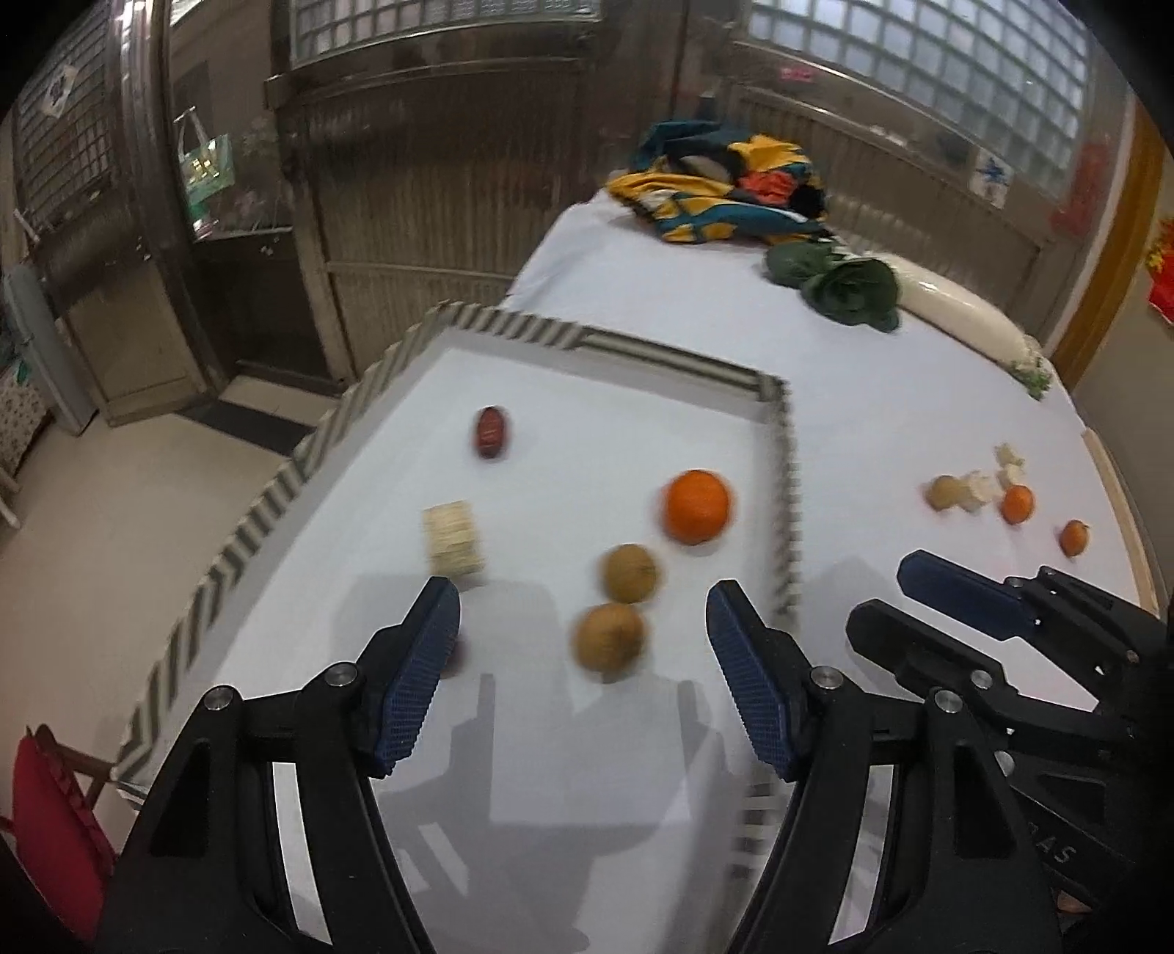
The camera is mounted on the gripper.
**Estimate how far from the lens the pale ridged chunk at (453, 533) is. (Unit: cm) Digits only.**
17.3

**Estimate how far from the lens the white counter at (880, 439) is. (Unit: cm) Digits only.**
27.7

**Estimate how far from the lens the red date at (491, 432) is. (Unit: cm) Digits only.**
22.9

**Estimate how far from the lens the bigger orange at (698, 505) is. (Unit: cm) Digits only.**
19.3

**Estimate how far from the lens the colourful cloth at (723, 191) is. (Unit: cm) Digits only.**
44.2

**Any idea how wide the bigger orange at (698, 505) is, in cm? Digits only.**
3.3

